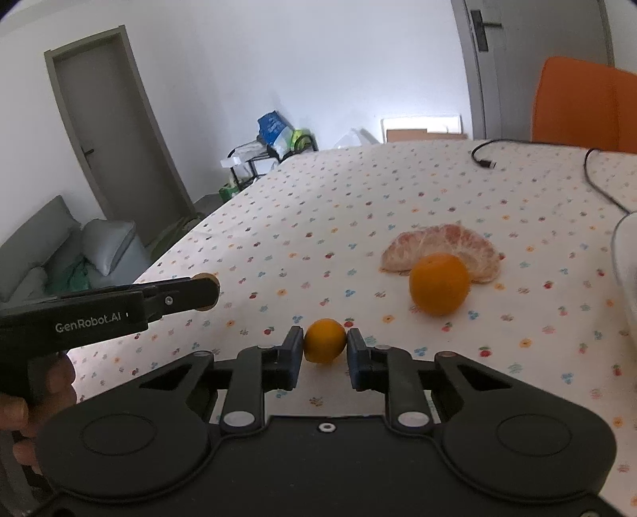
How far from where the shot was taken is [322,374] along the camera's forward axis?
0.538 feet

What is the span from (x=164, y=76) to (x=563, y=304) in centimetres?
283.5

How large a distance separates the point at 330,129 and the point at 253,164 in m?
0.608

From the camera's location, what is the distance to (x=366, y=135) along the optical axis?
165.0 centimetres

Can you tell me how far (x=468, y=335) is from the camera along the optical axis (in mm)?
156

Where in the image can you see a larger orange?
[439,284]

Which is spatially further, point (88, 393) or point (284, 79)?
point (284, 79)

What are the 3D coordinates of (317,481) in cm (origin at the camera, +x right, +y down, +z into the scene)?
(-0.2, 3.7, 4.0)

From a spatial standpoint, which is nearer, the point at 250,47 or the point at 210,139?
the point at 250,47

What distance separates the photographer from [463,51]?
1082 millimetres

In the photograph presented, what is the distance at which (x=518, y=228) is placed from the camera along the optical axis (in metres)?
0.215

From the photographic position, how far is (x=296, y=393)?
0.517 ft

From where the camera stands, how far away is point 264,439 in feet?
0.167

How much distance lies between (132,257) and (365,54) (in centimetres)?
165.9

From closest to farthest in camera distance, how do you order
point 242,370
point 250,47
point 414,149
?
point 242,370 → point 414,149 → point 250,47

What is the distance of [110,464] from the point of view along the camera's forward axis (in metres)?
0.034

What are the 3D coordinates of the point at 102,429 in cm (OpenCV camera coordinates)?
(-4.7, 3.5, 4.2)

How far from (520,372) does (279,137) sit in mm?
1824

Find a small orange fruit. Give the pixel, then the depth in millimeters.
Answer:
[325,340], 128 millimeters
